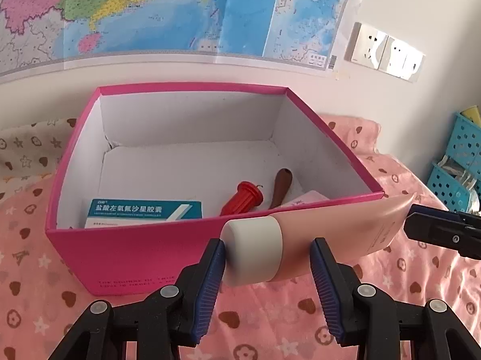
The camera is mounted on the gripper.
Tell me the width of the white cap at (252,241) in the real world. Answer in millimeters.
It's about 27mm across.

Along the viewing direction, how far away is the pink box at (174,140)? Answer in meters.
I'd say 0.370m.

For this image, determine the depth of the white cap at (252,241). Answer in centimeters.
Maybe 10.9cm.

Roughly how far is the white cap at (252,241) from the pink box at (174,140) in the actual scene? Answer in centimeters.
31.0cm or so.

